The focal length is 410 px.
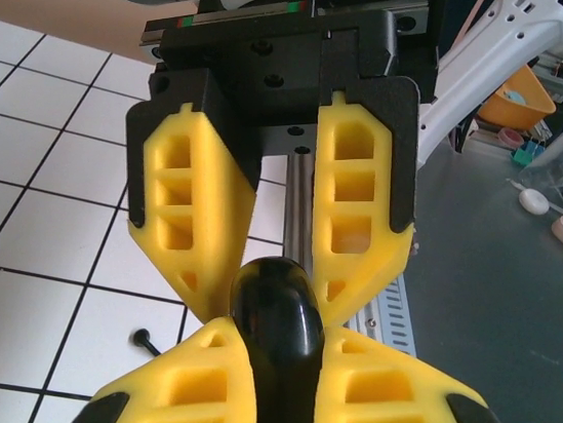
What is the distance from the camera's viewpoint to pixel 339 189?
11.3cm

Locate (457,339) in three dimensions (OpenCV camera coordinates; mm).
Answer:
(211, 152, 491)

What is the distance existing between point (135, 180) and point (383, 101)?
0.244ft

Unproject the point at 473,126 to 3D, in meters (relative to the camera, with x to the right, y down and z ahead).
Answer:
(0.371, -0.164, 0.785)

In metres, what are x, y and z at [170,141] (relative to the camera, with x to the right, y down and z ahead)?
(-0.033, -0.021, 0.120)

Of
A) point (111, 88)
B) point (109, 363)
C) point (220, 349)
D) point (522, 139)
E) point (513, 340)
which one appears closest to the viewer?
point (220, 349)

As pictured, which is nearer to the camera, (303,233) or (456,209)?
(303,233)

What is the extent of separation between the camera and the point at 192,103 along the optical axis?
0.12 metres

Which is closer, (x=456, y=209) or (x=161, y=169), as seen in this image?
(x=161, y=169)

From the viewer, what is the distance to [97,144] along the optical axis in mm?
507

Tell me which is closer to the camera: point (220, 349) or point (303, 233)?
point (220, 349)

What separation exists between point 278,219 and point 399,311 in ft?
0.60

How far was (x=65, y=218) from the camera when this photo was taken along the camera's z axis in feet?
1.41

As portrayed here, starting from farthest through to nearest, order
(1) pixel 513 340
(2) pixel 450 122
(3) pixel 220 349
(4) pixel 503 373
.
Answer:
(1) pixel 513 340
(4) pixel 503 373
(2) pixel 450 122
(3) pixel 220 349

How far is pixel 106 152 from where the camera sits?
1.648 feet

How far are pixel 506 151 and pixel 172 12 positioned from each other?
2.200 feet

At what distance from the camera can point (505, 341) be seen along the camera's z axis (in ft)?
1.67

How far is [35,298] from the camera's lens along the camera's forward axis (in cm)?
37.2

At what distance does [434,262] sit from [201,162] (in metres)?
0.50

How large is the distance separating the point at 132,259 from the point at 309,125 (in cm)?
33.0

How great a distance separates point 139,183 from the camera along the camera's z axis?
12.0 cm

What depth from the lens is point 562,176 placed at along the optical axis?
746mm

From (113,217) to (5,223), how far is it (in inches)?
4.10
